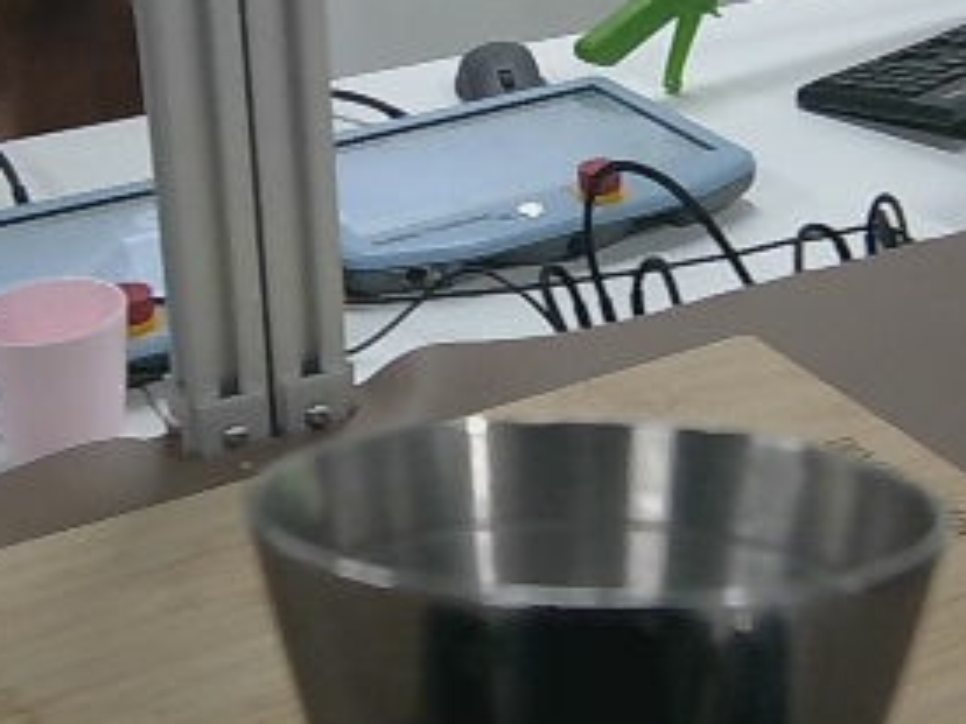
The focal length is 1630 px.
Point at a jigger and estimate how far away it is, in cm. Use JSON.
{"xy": [593, 655], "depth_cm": 13.5}
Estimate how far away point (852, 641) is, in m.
0.142
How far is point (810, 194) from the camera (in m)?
1.088
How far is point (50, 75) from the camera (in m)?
1.551
